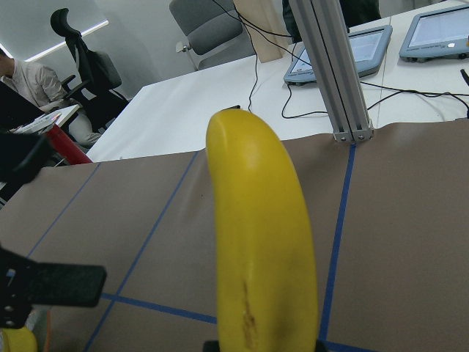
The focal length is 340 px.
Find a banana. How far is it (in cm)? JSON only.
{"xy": [266, 263], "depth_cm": 13.6}
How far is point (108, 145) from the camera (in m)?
1.456
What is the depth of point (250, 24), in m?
1.224
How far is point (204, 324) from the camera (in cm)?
51.9
